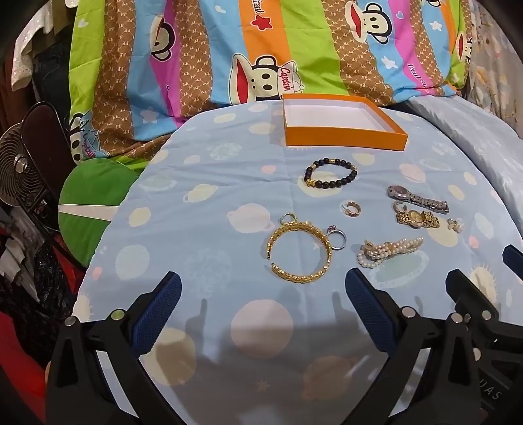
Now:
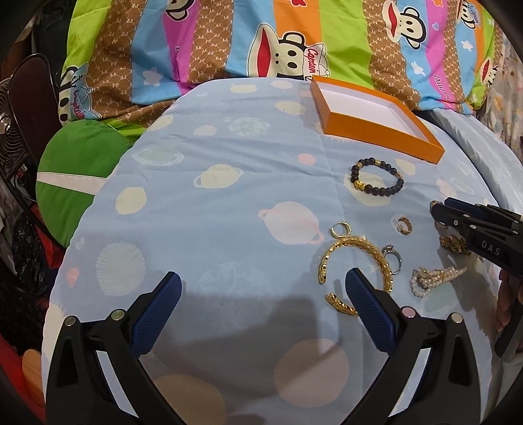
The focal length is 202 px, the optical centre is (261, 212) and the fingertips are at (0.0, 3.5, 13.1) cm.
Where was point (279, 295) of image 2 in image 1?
[237, 268]
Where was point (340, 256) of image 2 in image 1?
[287, 238]
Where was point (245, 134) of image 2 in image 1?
[222, 158]
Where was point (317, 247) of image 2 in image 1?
[268, 233]
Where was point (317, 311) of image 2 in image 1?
[264, 278]
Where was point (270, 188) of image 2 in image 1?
[236, 196]
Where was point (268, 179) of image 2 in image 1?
[236, 189]
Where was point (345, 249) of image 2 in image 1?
[292, 233]
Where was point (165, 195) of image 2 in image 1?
[163, 210]
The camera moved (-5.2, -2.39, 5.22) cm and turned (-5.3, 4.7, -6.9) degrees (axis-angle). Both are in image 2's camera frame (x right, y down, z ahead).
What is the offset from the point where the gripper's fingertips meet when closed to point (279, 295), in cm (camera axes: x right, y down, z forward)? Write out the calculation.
Match in image 1: (237, 268)
Lens distortion: small
With the camera's turn undone = (237, 268) rotated by (5.3, -4.7, 6.9) degrees = (215, 245)
Shift in x = 215 − 279 = -64 px
Pixels from centre = 215 − 261 = -46 px
Depth = (focal length × move right − pixels from centre × move ahead) ÷ shift = (202 × (-5.2) − (-46) × 5.22) ÷ (-64) = (-1050.4 − (-240.12)) ÷ (-64) = -810.28 ÷ (-64) = 12.7 cm
Right of the camera ≈ 1.3 cm
Down from the camera ≈ 5.6 cm
Offset = (right, down, depth) − fingertips = (1.3, 5.6, 12.7) − (0.0, 3.5, 13.1) = (1.3, 2.1, -0.4) cm
Between the fingers? no
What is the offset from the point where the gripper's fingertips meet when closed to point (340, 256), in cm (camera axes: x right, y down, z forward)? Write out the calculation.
Match in image 1: (287, 238)
Lens distortion: too large to triangulate
Depth ≈ 13.8 cm
Right of the camera ≈ 5.9 cm
Down from the camera ≈ 3.3 cm
Offset = (right, down, depth) − fingertips = (5.9, 3.3, 13.8) − (0.0, 3.5, 13.1) = (5.9, -0.2, 0.7) cm
Between the fingers? no
